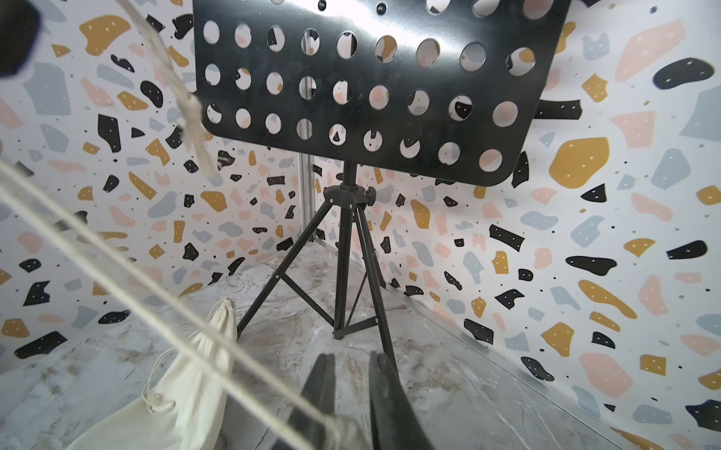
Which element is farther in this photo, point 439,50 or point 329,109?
point 329,109

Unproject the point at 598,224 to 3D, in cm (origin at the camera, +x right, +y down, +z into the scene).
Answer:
(33.0, 0.1, 34.1)

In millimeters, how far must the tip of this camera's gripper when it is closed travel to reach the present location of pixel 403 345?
411

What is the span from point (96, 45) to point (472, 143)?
59.3cm

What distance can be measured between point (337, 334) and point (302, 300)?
0.457ft

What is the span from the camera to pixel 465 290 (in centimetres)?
50.4

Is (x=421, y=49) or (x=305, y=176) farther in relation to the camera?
(x=305, y=176)

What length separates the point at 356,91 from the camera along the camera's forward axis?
0.920 feet

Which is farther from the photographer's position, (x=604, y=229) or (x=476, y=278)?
(x=476, y=278)

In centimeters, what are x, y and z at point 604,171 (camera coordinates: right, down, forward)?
(32.1, -6.2, 32.4)

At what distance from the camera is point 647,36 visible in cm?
27.4

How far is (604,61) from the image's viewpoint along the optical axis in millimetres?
300

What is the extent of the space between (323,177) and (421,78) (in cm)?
48.8

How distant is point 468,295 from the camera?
1.646ft

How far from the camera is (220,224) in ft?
2.054

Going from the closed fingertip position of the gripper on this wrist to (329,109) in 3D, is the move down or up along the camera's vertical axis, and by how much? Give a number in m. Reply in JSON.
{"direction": "up", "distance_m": 0.175}

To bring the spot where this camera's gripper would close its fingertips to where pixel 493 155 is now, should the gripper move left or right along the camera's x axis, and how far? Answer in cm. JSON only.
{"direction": "right", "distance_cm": 14.4}

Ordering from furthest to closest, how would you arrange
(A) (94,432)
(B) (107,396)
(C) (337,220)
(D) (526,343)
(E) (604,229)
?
(C) (337,220), (D) (526,343), (B) (107,396), (E) (604,229), (A) (94,432)

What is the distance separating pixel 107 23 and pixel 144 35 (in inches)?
1.85

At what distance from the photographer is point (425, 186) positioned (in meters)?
0.504

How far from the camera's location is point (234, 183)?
622 millimetres

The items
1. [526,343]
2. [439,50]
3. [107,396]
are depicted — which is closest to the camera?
[439,50]

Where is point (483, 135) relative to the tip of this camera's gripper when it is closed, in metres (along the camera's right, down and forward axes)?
(0.132, -0.135, 0.165)

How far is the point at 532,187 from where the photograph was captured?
0.382 metres

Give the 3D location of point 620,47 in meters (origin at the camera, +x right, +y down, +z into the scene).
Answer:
(0.305, -0.189, 0.289)

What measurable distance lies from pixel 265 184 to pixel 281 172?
2.18 inches
